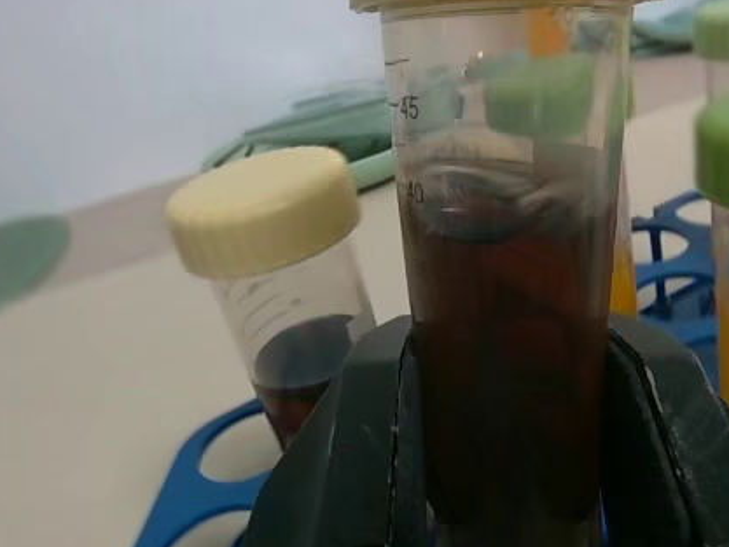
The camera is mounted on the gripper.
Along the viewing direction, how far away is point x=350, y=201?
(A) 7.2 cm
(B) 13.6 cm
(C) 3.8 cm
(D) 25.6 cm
B
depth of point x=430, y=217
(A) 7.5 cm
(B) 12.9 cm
A
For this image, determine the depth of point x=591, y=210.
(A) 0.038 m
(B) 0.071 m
B
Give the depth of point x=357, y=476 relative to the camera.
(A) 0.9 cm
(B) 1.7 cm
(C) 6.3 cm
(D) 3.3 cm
C
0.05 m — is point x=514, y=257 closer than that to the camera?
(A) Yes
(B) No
B
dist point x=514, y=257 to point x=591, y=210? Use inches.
0.4 in
